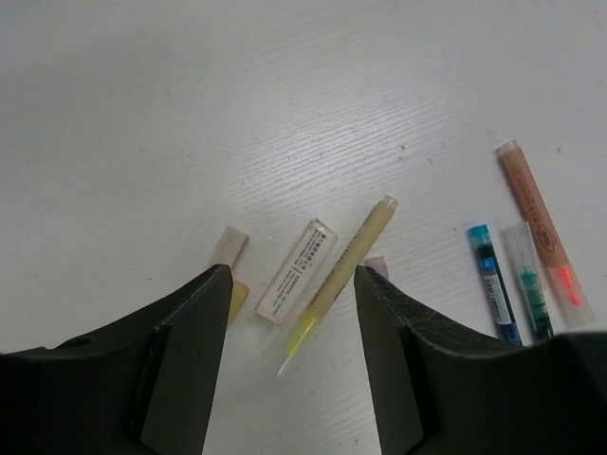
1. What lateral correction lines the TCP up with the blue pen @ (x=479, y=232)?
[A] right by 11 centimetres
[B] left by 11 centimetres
A
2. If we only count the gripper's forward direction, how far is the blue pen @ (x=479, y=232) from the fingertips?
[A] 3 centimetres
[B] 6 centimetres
B
